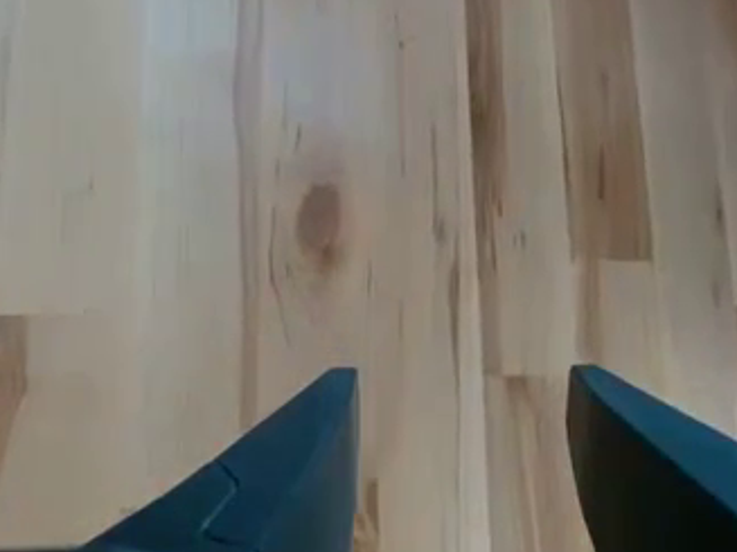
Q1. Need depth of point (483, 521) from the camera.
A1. 276mm

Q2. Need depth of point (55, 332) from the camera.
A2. 245mm

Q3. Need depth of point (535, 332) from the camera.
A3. 298mm

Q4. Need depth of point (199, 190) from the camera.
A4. 268mm

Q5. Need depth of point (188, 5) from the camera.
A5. 280mm

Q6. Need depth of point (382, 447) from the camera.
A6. 270mm

